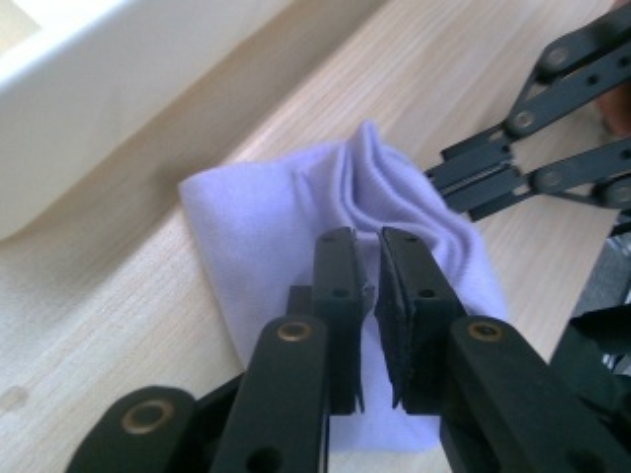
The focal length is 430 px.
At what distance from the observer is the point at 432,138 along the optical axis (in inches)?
7.32

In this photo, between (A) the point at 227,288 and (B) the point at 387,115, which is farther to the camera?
(B) the point at 387,115

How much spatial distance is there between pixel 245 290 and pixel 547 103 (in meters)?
0.115

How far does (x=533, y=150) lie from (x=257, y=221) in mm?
160

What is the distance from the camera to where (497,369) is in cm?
5.9

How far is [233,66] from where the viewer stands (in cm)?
15.5

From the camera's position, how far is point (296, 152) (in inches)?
6.07

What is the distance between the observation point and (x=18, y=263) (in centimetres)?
12.1

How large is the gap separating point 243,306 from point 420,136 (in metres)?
0.111

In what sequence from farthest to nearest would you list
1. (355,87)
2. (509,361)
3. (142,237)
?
(355,87), (142,237), (509,361)

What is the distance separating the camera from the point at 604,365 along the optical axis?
0.311 m

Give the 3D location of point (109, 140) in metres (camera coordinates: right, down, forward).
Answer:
(-0.057, -0.027, 0.120)

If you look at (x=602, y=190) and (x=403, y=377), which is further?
(x=602, y=190)

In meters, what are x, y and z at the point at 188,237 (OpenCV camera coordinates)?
(-0.041, 0.000, 0.140)

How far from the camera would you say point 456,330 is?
0.224 feet

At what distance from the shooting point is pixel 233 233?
115 mm

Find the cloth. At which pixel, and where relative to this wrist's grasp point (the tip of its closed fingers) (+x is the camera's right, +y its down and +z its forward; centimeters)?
[302,219], offset (-1.6, -1.2, 0.6)
